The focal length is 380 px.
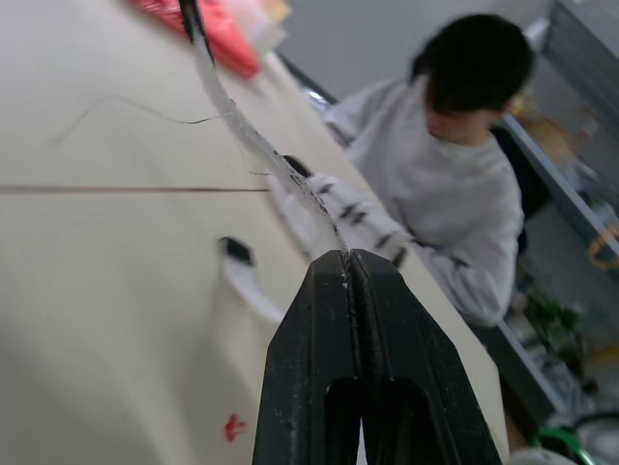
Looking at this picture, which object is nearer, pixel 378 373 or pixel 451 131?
pixel 378 373

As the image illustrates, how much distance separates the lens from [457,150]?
81.0cm

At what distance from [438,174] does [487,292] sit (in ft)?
0.87

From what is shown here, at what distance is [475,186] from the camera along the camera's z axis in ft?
2.62

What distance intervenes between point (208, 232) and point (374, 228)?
142 millimetres

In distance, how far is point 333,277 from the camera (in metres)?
0.08

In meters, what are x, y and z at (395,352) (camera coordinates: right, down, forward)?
(0.014, 0.019, 0.061)

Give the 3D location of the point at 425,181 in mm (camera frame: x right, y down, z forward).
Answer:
(250, -108, 826)

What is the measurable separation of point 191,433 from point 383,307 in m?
0.12

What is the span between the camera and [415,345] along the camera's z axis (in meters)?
0.06

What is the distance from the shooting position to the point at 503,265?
780 millimetres

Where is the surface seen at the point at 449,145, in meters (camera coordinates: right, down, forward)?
(0.300, -0.184, 0.815)

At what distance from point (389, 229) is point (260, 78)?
1.159ft

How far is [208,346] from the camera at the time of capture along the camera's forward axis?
181 mm

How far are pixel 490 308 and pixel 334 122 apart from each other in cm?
57.6

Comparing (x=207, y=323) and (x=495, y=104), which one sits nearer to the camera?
(x=207, y=323)

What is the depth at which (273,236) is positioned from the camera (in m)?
0.30

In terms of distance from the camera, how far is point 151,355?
0.15m

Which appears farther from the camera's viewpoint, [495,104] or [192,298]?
[495,104]

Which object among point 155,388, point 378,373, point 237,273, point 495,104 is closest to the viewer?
point 378,373

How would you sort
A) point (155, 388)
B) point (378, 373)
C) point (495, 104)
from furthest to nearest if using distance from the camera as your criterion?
point (495, 104)
point (155, 388)
point (378, 373)

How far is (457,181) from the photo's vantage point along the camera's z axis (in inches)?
31.85
